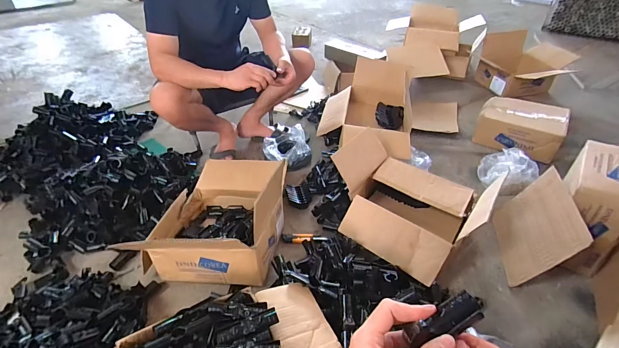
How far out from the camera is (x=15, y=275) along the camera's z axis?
979mm

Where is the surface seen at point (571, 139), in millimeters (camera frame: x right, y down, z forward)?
(1517, -203, 1884)

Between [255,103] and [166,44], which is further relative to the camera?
[255,103]

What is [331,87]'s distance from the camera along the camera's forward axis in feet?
6.92

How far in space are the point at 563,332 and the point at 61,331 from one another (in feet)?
4.12

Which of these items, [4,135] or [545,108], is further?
[4,135]

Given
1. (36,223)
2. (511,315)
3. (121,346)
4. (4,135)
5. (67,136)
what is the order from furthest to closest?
(4,135)
(67,136)
(36,223)
(511,315)
(121,346)

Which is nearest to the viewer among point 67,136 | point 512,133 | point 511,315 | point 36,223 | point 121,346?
point 121,346

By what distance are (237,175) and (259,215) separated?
1.323 ft

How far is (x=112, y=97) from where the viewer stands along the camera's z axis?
6.641 ft

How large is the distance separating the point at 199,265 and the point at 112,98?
1.63 meters

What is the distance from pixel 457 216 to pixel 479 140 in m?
0.75

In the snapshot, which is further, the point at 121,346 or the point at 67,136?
the point at 67,136

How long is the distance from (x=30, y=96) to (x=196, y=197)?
5.655ft

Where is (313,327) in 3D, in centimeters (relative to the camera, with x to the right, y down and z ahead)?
(0.9, 35.3, 74.8)

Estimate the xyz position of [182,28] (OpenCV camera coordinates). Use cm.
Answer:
(-47.5, -54.7, 122.1)

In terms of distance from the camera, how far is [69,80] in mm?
2221

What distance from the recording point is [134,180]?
1.14 metres

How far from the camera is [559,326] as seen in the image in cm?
87.2

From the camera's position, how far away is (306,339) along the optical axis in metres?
0.72

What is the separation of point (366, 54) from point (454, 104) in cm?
63.3

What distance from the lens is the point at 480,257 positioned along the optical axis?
3.518ft

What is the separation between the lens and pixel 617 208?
0.92m
